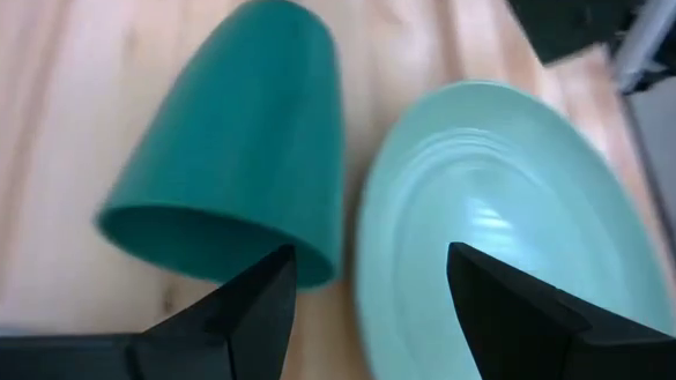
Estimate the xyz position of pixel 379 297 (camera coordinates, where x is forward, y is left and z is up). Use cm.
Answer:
(17.2, -1.9, -5.0)

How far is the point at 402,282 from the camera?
189 mm

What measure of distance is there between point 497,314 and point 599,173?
0.242 metres

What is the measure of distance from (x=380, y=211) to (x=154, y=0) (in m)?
0.153

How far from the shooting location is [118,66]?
167 mm

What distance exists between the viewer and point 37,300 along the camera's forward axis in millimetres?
128

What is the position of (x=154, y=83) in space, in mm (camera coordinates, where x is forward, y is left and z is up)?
(172, 85, 49)

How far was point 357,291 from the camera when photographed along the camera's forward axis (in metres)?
0.158

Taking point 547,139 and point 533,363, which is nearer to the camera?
point 533,363

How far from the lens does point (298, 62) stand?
138 mm

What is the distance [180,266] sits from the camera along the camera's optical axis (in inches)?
5.50

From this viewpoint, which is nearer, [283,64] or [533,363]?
[533,363]

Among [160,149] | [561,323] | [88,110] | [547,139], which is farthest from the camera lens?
[547,139]

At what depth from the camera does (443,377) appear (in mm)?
185

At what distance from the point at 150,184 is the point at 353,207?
4.62 inches

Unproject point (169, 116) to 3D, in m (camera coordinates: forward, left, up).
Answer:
(0.115, 0.052, 0.023)

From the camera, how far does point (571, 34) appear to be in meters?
0.097

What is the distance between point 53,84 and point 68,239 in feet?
0.215

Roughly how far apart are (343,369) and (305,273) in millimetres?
70

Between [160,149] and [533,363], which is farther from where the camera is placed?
[160,149]

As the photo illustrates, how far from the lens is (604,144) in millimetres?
354

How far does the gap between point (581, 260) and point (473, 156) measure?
111 millimetres

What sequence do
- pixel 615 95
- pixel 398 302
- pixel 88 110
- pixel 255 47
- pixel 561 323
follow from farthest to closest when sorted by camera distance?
pixel 615 95 → pixel 398 302 → pixel 88 110 → pixel 255 47 → pixel 561 323
